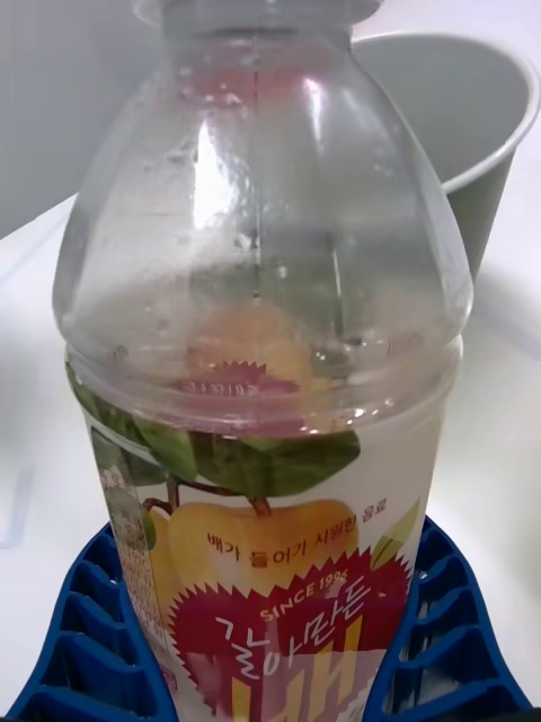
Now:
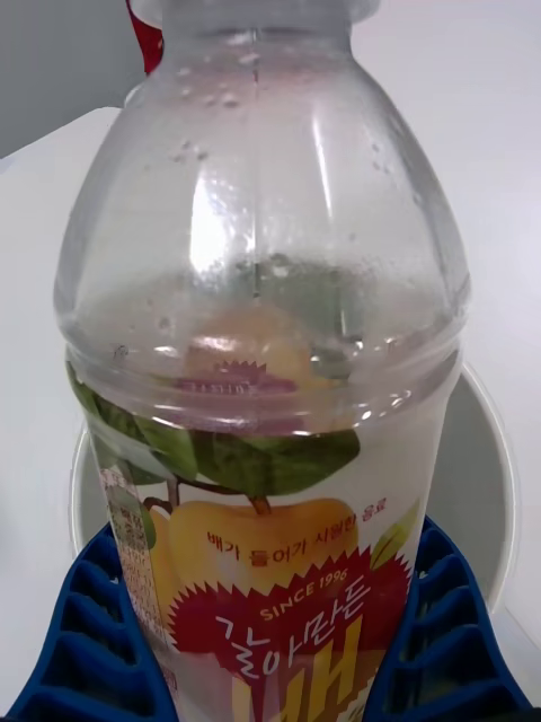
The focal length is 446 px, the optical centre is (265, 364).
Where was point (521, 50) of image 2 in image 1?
[515, 21]
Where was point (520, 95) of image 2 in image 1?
[520, 45]
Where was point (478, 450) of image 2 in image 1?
[504, 92]
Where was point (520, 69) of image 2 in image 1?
[516, 31]
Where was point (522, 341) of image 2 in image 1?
out of view
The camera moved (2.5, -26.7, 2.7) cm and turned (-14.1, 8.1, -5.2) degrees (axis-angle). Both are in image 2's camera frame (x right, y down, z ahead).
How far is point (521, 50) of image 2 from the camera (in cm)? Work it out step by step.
Match in image 1: (515, 21)
Lens distortion: too large to triangulate
Depth ≈ 58.9 cm
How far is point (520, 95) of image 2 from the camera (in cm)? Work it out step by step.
Match in image 1: (520, 45)
Lens distortion: small
Without the rotation = (520, 45) rotated by (14.1, -8.1, 5.2) degrees = (525, -93)
Shift in y = -93 - 95 = -188 px
Pixels from centre = -93 - 364 = -457 px
Depth = (focal length * move down - pixels from centre * move ahead) / shift = (446 * (-26.7) - (-457) * 2.7) / (-188) = (-11908.2 - (-1233.9)) / (-188) = -10674.3 / (-188) = 56.8 cm
